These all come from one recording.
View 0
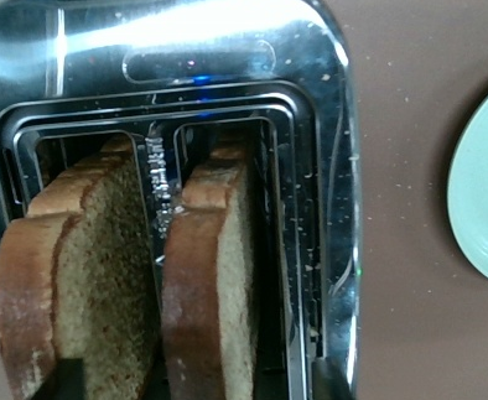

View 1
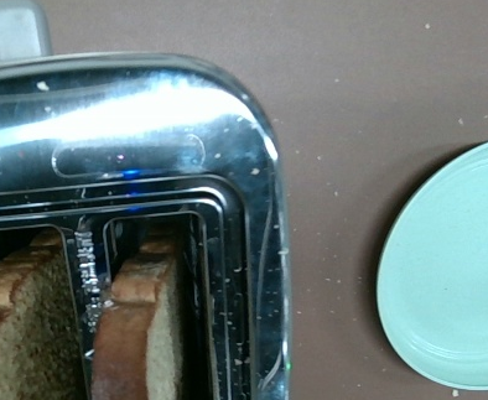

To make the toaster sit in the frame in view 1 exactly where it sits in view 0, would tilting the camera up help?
No
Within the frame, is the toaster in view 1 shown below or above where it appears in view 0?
Below
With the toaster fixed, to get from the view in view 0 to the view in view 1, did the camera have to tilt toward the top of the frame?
Yes
